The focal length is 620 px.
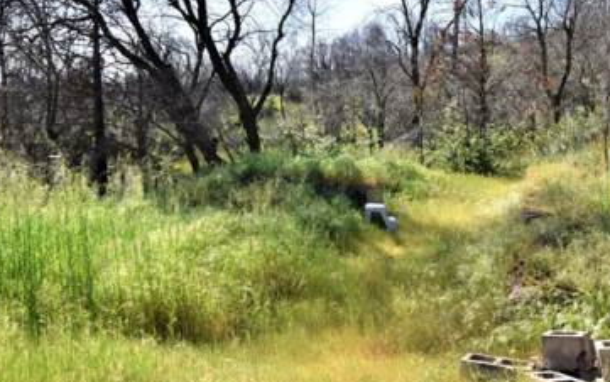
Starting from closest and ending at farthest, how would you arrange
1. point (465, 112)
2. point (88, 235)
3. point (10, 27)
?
1. point (88, 235)
2. point (10, 27)
3. point (465, 112)

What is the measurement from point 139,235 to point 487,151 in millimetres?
13850

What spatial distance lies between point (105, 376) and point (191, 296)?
1.74m

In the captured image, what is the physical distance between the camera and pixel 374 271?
7126 mm

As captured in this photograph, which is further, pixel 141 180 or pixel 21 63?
pixel 21 63

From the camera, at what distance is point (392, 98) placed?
104 ft

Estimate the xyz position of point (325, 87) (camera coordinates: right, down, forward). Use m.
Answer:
(1.22, -6.11, 35.78)

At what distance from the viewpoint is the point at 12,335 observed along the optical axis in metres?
4.13

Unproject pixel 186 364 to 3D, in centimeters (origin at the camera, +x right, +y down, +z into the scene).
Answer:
(-75, 109, 411)

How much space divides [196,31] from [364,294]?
1141cm

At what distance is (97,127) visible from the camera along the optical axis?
53.4 feet

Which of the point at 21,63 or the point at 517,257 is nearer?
the point at 517,257

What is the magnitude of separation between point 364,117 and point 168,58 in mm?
16648

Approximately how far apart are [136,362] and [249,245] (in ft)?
9.25

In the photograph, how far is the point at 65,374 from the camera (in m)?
3.61

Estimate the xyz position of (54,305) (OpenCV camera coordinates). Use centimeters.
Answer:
(-185, 83, 479)

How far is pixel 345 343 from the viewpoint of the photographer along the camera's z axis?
201 inches

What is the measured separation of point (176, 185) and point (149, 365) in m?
7.02

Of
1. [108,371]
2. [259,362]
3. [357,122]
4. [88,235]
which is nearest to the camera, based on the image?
[108,371]

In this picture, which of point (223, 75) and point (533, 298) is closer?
point (533, 298)

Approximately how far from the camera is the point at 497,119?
26767 mm

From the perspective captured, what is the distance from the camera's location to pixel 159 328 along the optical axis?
5188 millimetres

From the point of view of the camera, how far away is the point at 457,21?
25225 mm
